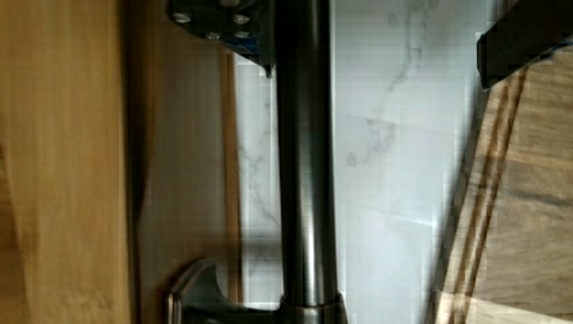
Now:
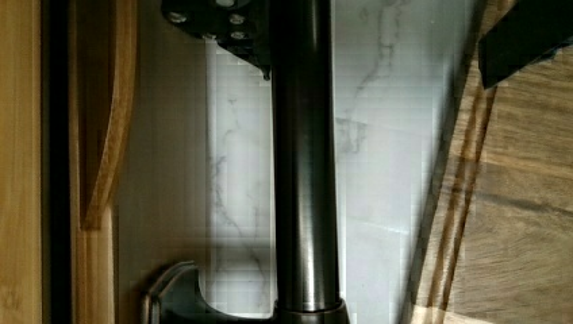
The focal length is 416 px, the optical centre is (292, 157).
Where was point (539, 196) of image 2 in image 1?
[563, 191]
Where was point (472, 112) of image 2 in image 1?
[498, 113]
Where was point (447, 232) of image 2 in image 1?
[474, 226]
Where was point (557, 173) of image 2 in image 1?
out of view
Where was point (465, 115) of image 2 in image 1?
[491, 116]
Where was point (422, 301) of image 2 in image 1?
[449, 288]
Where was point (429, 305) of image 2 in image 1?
[455, 292]
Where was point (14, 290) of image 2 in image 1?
[107, 295]
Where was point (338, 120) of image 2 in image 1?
[368, 121]
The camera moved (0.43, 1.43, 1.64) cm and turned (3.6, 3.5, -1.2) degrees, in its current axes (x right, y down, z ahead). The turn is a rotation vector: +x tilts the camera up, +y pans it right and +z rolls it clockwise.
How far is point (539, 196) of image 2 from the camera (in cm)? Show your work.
In image 1: (563, 191)
Lens distortion: small
Corrected for the turn = (563, 191) rotated by (-3.6, -3.5, 1.2) degrees = (529, 221)
Shift in y = 221 - 196 = 25 px
Pixels from centre = 221 - 157 = 64 px
Depth = (focal length · move down - pixels from centre · move ahead) / shift = (416 · 1.43 - 64 · 1.64) / 25 = (594.88 - 104.96) / 25 = 489.92 / 25 = 19.6 cm
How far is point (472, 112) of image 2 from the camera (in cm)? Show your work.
In image 1: (498, 113)
Lens distortion: small
Corrected for the turn = (498, 113) rotated by (-3.6, -3.5, 1.2) degrees = (467, 144)
Shift in y = 144 - 112 = 32 px
Pixels from centre = 144 - 157 = -13 px
Depth = (focal length · move down - pixels from centre · move ahead) / shift = (416 · 1.43 - (-13) · 1.64) / 32 = (594.88 - (-21.32)) / 32 = 616.2 / 32 = 19.3 cm
